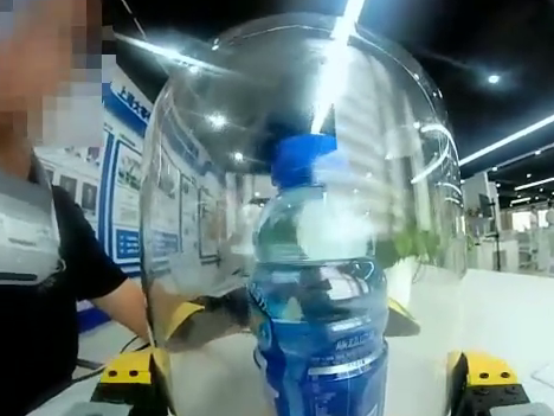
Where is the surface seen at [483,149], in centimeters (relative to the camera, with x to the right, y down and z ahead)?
(353.5, -114.8, 321.4)

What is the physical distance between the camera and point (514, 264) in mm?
2502

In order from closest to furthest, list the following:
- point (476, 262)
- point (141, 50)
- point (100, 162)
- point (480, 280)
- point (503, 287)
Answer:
point (503, 287) → point (480, 280) → point (100, 162) → point (141, 50) → point (476, 262)

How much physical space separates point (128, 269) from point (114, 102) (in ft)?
4.91

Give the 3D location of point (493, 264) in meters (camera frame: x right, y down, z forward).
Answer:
(3.255, 0.789, 2.691)

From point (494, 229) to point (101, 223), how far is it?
483.6 centimetres

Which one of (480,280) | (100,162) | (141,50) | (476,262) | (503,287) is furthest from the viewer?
(476,262)

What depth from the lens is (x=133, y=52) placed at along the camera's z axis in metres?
1.89

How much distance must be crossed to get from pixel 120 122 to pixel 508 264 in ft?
17.31

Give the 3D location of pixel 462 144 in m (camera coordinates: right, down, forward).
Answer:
(3.035, -1.177, 3.278)

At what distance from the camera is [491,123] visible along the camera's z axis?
255.8 cm

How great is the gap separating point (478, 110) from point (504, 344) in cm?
364.6

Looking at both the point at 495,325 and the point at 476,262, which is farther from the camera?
the point at 476,262

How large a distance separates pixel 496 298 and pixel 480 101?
3.23m

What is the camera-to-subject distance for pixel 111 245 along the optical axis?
1760mm

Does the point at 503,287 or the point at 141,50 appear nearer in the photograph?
the point at 503,287

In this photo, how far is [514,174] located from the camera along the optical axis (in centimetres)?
344.8

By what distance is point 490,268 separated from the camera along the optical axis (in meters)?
2.70

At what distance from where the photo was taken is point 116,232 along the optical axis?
184.5 centimetres

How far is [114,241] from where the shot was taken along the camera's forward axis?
5.888 feet

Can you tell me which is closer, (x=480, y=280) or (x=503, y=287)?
(x=503, y=287)

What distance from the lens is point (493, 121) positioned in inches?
98.68

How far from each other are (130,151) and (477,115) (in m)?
4.29
